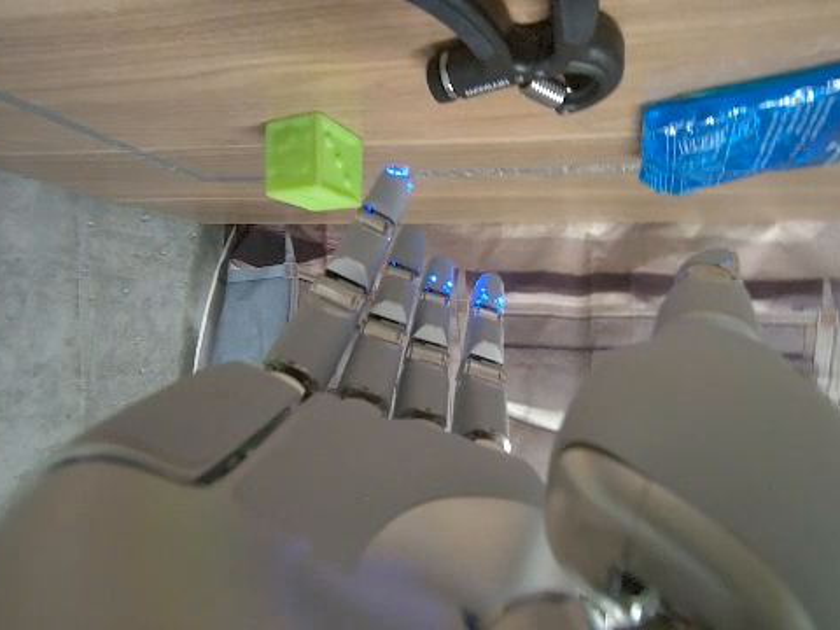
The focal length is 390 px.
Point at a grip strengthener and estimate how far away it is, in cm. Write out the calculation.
Pixel: (522, 65)
Opposite edges: (431, 57), (623, 57)
Apparent span = 623 - 431 = 192 px
Actual span ≈ 9.8 cm
Depth = focal length * actual span / apparent span = 390 * 9.8 / 192 = 19.9 cm
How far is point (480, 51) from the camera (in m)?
0.182
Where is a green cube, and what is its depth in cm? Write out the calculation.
Pixel: (315, 160)
Opposite edges: (265, 161), (361, 161)
Apparent span = 361 - 265 = 96 px
Actual span ≈ 7.4 cm
Depth = focal length * actual span / apparent span = 390 * 7.4 / 96 = 30.1 cm
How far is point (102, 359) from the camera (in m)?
0.580
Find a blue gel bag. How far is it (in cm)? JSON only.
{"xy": [804, 109], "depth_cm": 23.9}
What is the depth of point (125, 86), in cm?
25.9
